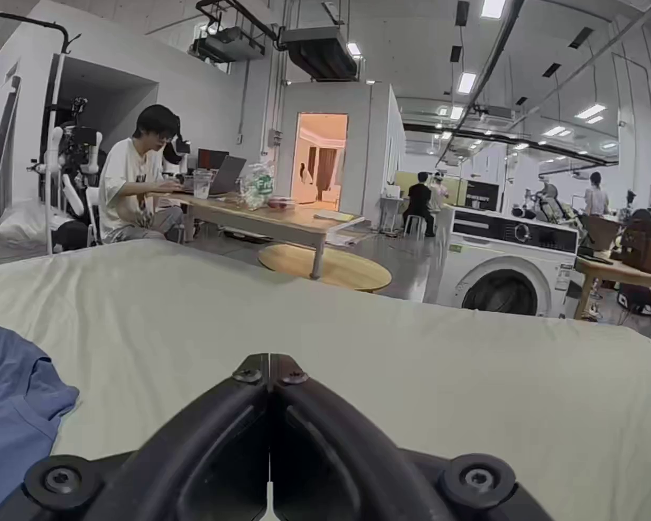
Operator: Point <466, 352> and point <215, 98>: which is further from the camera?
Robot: point <215, 98>
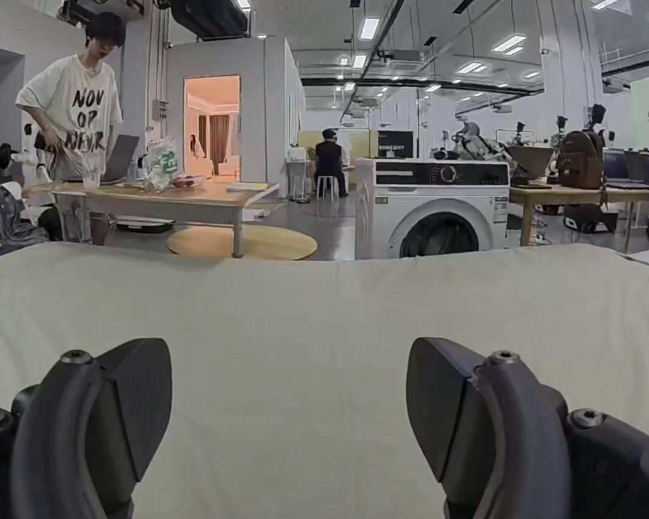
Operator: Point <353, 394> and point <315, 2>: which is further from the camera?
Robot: point <315, 2>
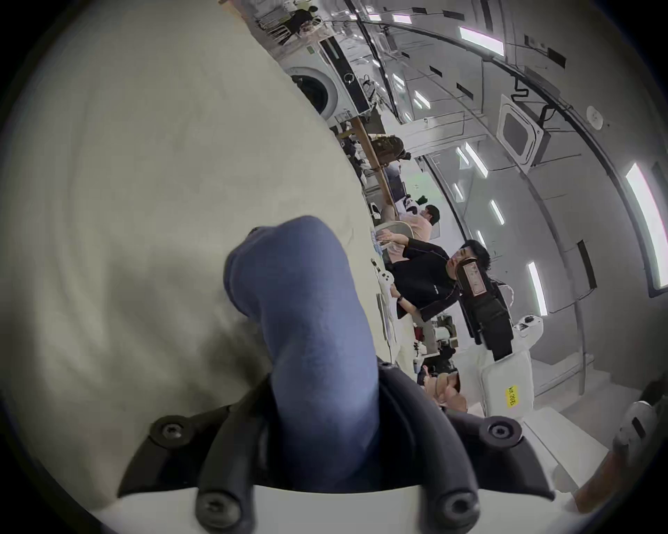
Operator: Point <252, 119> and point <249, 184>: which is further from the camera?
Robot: point <252, 119>
